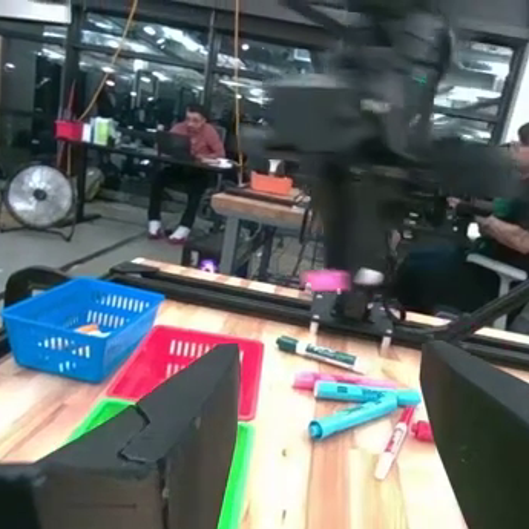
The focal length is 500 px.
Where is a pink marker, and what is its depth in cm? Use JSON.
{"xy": [305, 381], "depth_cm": 55.7}
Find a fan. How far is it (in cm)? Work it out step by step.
Position in the image: (39, 190)
Edges: (1, 194), (76, 205)
Size in pixels = sqrt((76 - 1)^2 + (205 - 194)^2) = 76 px
Actual size: about 54.0 cm
Depth = focal length * actual size / size in pixels = 500 * 54.0 / 76 = 355.3 cm
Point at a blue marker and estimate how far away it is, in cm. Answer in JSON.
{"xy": [345, 419], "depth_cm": 48.0}
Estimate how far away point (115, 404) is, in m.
0.358
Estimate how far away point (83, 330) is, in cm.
57.6
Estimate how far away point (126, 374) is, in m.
0.411
